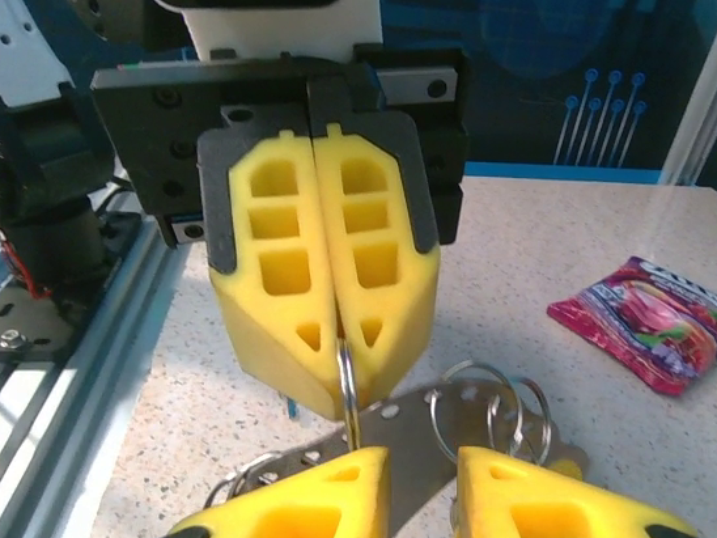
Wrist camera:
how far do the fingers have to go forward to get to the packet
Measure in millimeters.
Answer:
299
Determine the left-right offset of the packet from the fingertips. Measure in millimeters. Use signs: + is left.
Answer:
-203
